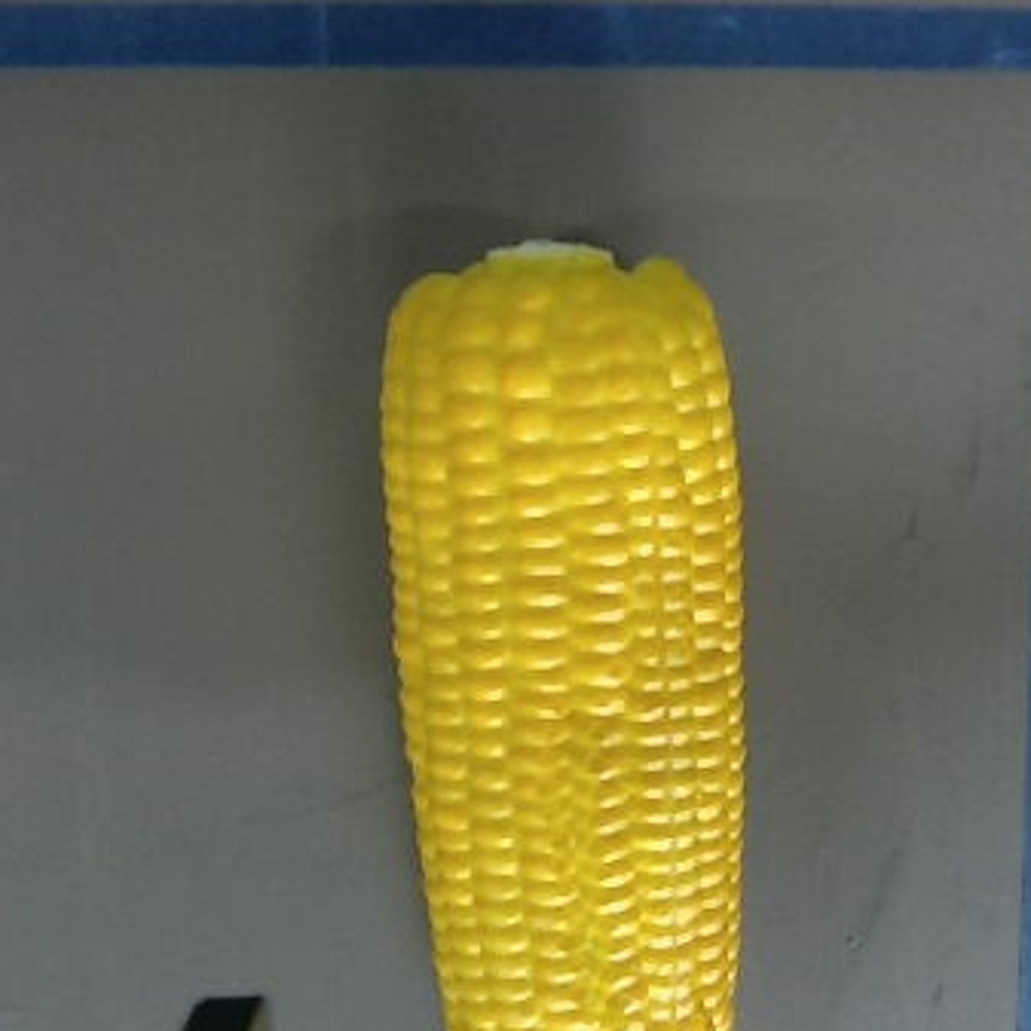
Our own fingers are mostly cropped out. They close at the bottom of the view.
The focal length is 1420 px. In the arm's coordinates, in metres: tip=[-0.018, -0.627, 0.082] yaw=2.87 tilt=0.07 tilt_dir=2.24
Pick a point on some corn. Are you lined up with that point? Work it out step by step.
Corn: at (558, 396)
Where the gripper would land: (658, 890)
Error right in the picture ≈ -0.013 m
Error up in the picture ≈ 0.069 m
Picture right, in the arm's axes = (cos(yaw), sin(yaw)) = (cos(2.87), sin(2.87)) = (-0.963, 0.268)
Picture up, in the arm's axes = (-sin(yaw), cos(yaw)) = (-0.268, -0.963)
Move = error right × picture right + error up × picture up = -0.013 × (-0.963, 0.268) + 0.069 × (-0.268, -0.963) = (-0.006, -0.070) m
Target = tip + move = (-0.018, -0.627) + (-0.006, -0.070) = (-0.024, -0.697) m
Length of the move = √((-0.006)² + (-0.070)²) = 0.070 m
Lined up (within 0.02 m)? 0.070 ≥ 0.02, so no
